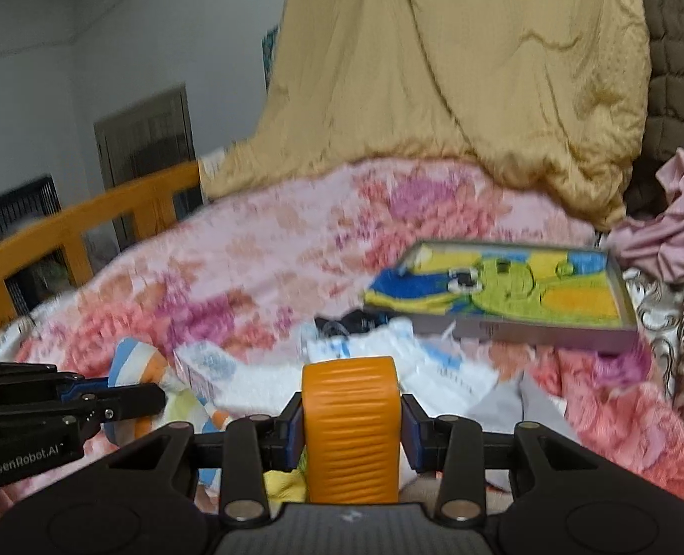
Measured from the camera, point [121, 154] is 186 centimeters away.
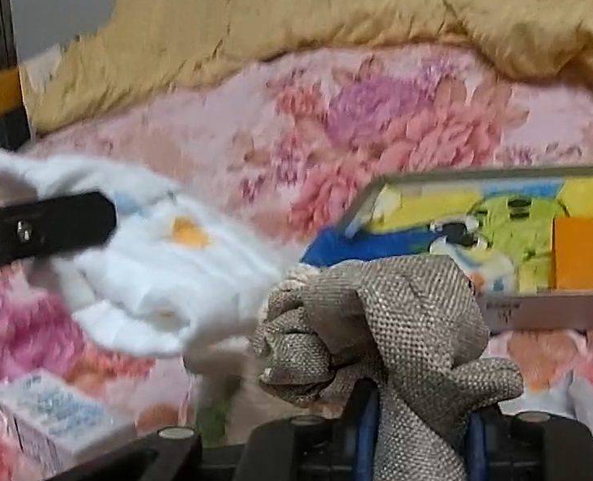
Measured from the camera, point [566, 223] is 44 centimeters away.
